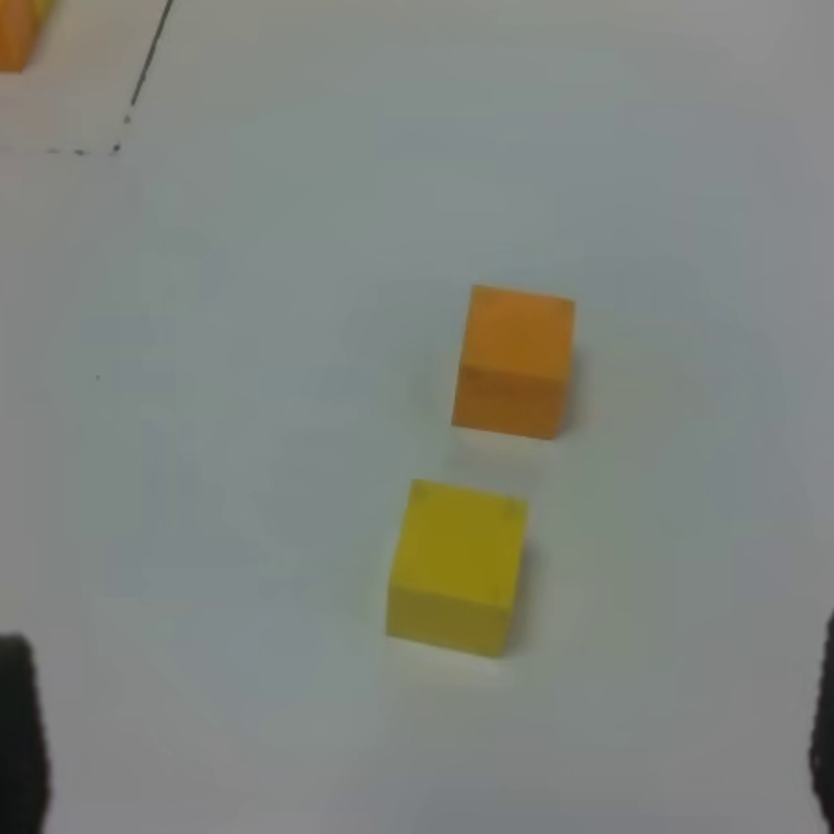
Before I do anything, I need to know how wide the loose yellow cube @ (455, 566) is. Tell me briefly.
=> 1.6 inches wide.
what is distance of the loose orange cube @ (515, 359) to the camera
Tell me briefly.
=> Approximately 16.4 inches.
